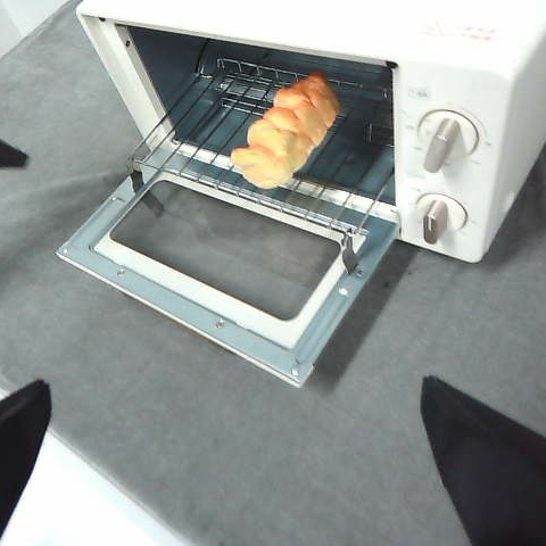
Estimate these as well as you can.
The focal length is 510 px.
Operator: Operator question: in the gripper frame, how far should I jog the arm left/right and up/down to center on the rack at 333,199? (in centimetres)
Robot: Right: 8.8 cm, down: 3.4 cm.
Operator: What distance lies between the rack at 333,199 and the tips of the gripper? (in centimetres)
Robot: 36.1 cm.
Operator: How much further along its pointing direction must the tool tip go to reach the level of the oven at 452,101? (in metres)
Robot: 0.210 m.
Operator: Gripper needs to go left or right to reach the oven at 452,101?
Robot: Right.
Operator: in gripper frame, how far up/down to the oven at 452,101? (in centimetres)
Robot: Up: 5.6 cm.
